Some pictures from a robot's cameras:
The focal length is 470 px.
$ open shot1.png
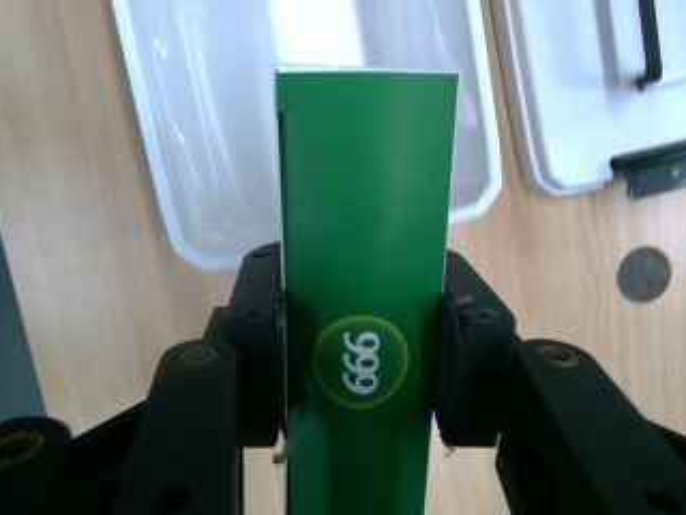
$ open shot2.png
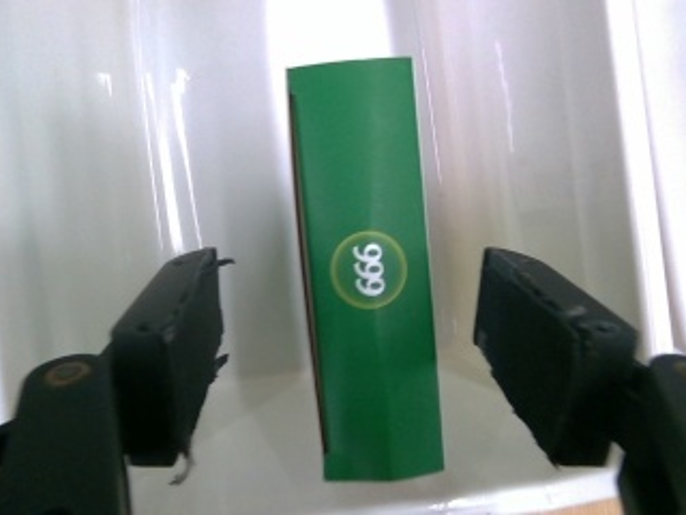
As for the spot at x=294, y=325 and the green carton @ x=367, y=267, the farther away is the spot at x=294, y=325.
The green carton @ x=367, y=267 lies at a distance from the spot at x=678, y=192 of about 208 mm.
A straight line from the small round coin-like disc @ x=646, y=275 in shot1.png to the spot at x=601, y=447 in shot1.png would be 429 mm long.
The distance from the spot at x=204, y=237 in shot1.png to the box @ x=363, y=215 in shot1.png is 297 mm.
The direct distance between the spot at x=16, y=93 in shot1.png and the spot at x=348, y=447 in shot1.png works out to 371 mm.
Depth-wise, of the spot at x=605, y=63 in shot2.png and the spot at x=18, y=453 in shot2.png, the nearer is the spot at x=18, y=453 in shot2.png.
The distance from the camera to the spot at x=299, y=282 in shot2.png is 243 mm.
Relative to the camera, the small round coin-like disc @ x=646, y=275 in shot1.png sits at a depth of 419 mm.
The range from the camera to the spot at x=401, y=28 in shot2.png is 246 mm.
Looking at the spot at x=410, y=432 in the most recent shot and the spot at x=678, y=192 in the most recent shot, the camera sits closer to the spot at x=410, y=432 in the most recent shot.
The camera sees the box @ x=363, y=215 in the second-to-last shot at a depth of 82 mm.
